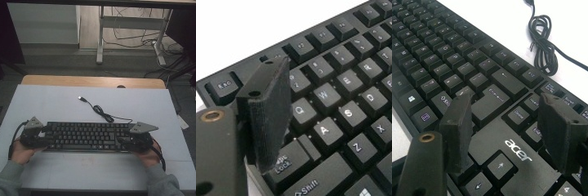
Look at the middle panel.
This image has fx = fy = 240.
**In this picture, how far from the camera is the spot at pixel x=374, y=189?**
It's about 122 mm away.

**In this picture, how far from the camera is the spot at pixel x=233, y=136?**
It's about 71 mm away.

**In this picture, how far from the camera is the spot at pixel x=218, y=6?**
It's about 217 mm away.

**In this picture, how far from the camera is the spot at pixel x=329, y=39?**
It's about 170 mm away.

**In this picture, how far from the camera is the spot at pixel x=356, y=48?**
It's about 167 mm away.

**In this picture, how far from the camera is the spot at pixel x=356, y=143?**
It's about 133 mm away.

